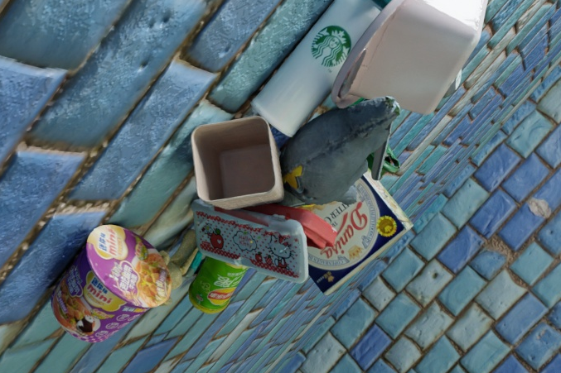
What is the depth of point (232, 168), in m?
0.85
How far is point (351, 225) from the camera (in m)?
1.21
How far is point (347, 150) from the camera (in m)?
0.92
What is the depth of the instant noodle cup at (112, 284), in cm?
85.7
